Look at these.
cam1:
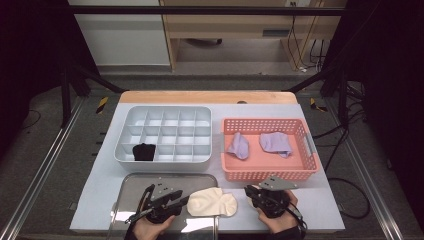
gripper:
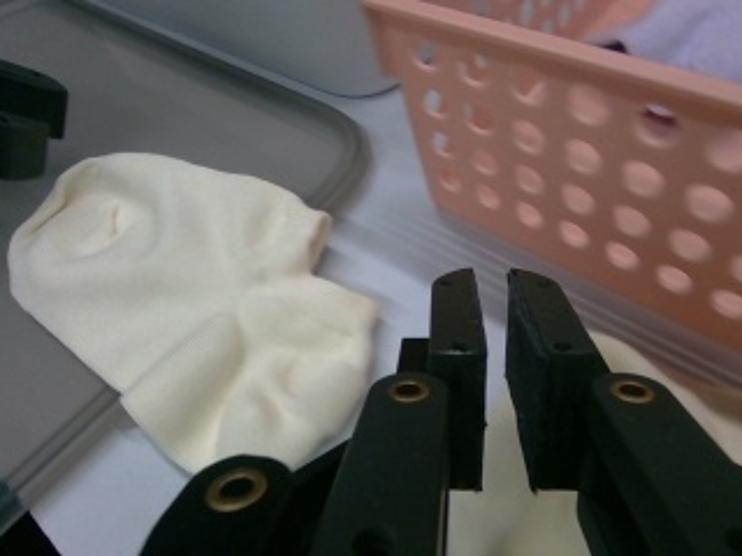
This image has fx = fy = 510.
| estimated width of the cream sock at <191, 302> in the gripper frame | 8.0 centimetres |
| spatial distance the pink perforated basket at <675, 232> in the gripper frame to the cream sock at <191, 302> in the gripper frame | 14.1 centimetres |
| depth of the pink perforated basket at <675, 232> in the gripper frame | 12.0 centimetres |
